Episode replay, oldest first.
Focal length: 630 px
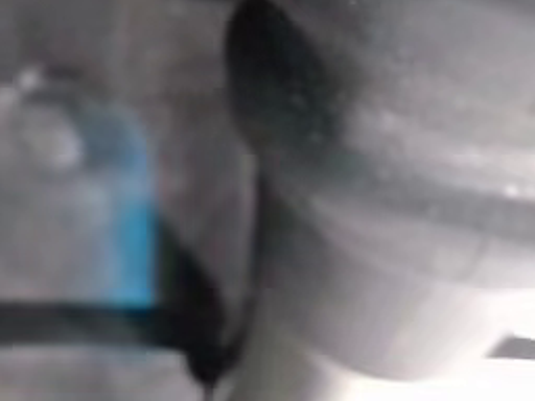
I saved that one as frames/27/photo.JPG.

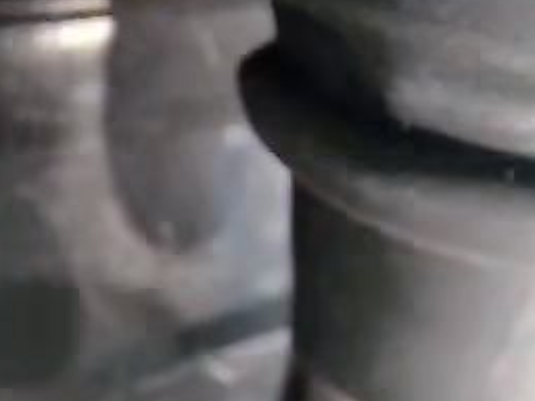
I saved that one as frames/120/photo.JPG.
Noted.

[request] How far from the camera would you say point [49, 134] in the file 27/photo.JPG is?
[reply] Its depth is about 8.6 cm.
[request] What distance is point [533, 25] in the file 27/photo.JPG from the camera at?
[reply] It's 6.0 cm away.
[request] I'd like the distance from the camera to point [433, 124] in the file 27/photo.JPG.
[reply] About 5.9 cm.
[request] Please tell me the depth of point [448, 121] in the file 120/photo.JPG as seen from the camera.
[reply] About 6.3 cm from the camera.
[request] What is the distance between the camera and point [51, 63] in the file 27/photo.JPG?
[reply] It's 8.3 cm away.
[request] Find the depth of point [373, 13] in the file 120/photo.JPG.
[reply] Point [373, 13] in the file 120/photo.JPG sits about 6.0 cm away.
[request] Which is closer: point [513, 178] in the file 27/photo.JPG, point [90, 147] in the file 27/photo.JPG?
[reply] Point [513, 178] in the file 27/photo.JPG sits closer.
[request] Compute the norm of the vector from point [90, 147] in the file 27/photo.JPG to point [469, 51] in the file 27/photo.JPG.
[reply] That's roughly 5.2 cm.
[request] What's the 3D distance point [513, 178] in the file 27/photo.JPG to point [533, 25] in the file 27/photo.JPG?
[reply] Roughly 1.3 cm.
